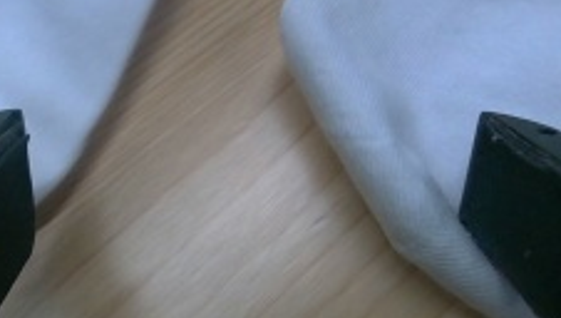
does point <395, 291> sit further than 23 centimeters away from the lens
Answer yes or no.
No
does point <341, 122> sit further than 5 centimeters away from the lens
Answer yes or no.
Yes
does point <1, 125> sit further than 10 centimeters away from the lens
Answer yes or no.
No
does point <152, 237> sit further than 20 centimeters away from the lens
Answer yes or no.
No
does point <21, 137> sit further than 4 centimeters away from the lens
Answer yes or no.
Yes
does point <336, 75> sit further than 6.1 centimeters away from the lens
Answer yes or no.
Yes
